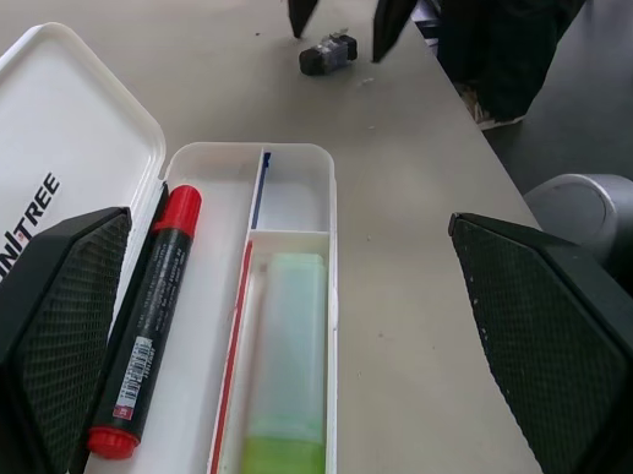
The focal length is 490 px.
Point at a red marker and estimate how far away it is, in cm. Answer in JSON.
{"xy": [146, 321], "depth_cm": 18.5}
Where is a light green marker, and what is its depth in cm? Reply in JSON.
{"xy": [283, 377], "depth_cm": 17.8}
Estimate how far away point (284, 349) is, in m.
0.185
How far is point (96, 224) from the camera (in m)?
0.087
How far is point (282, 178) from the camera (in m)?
0.257
